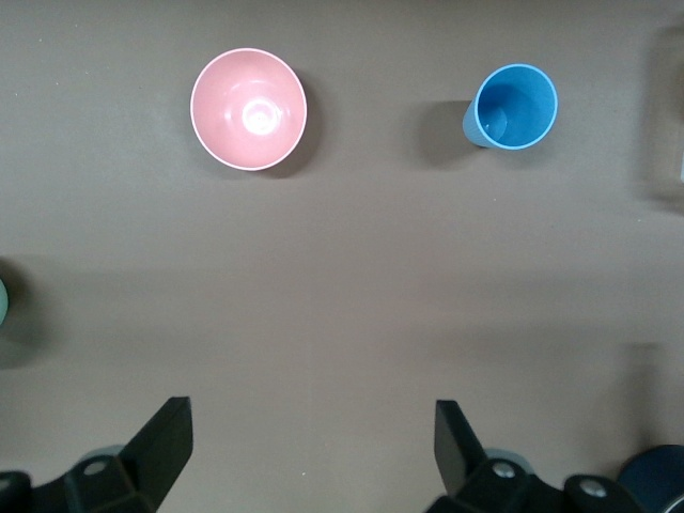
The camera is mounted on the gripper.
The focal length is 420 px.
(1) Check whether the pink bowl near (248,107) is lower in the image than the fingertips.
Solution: No.
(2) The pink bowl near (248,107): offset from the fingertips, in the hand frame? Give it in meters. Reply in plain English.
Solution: 0.106 m left, 0.206 m up and 0.380 m forward, relative to the hand.
